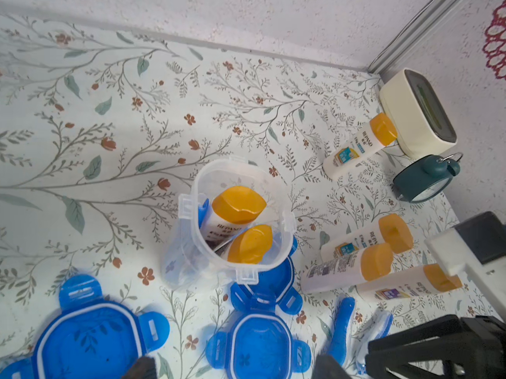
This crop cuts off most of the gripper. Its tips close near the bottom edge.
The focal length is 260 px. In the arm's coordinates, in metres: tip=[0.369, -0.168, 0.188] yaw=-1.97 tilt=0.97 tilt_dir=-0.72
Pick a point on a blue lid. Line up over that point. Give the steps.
Blue lid: pixel (91, 344)
Where the gripper would land: (162, 356)
Error right in the picture: about -0.061 m
Error up in the picture: about 0.009 m
Picture right, in the arm's axes = (cos(yaw), sin(yaw)) = (cos(-1.97), sin(-1.97)) = (-0.389, -0.921)
Picture up, in the arm's axes = (-sin(yaw), cos(yaw)) = (0.921, -0.389)
Move = error right * picture right + error up * picture up = -0.061 * (-0.389, -0.921) + 0.009 * (0.921, -0.389) = (0.032, 0.053) m
Goal = tip + move = (0.369, -0.168) + (0.032, 0.053) = (0.401, -0.115) m
Length of the move = sqrt(0.032^2 + 0.053^2) = 0.062 m
Lined up already (within 0.02 m)? 0.062 >= 0.02, so no
